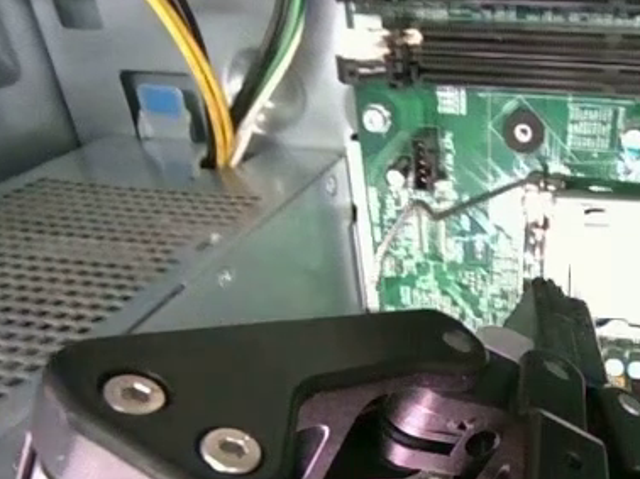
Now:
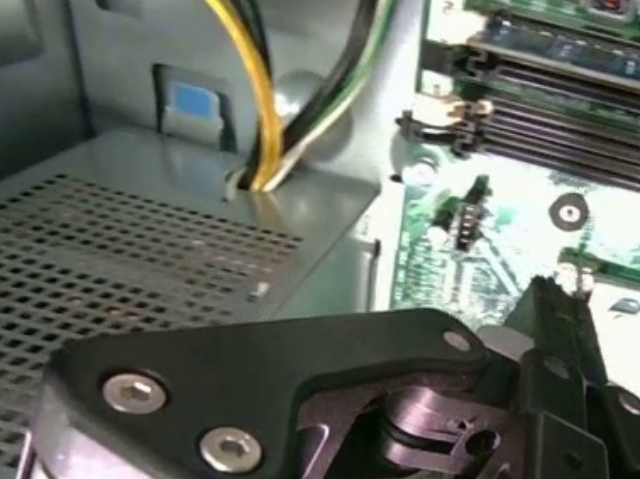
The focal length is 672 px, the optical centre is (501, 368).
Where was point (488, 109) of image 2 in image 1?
[417, 37]
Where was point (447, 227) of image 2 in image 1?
[406, 170]
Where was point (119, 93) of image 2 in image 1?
[96, 105]
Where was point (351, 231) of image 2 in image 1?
[312, 188]
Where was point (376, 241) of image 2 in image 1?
[352, 206]
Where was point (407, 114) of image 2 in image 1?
[338, 57]
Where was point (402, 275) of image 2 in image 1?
[378, 233]
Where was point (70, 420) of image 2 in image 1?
on the gripper
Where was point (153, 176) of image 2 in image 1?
[126, 169]
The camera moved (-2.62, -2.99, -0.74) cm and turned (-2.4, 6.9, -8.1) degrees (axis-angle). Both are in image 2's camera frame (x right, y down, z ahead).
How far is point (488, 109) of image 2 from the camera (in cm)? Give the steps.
Match in image 1: (417, 37)
Lens distortion: small
Corrected for the turn = (417, 37) rotated by (2.4, -6.9, 8.1) degrees = (383, -20)
Disparity in y = -20 - 109 = -129 px
Pixels from centre = -20 - 368 = -388 px
Depth = (focal length * move down - pixels from centre * move ahead) / disparity = (672 * (-2.99) - (-388) * (-0.74)) / (-129) = (-2009.28 - 287.12) / (-129) = -2296.4 / (-129) = 17.8 cm
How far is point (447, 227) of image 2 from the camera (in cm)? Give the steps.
Match in image 1: (406, 170)
Lens distortion: small
Corrected for the turn = (406, 170) rotated by (2.4, -6.9, 8.1) degrees = (352, 116)
Disparity in y = 116 - 227 = -111 px
Pixels from centre = 116 - 368 = -252 px
Depth = (focal length * move down - pixels from centre * move ahead) / disparity = (672 * (-2.99) - (-252) * (-0.74)) / (-111) = (-2009.28 - 186.48) / (-111) = -2195.76 / (-111) = 19.8 cm
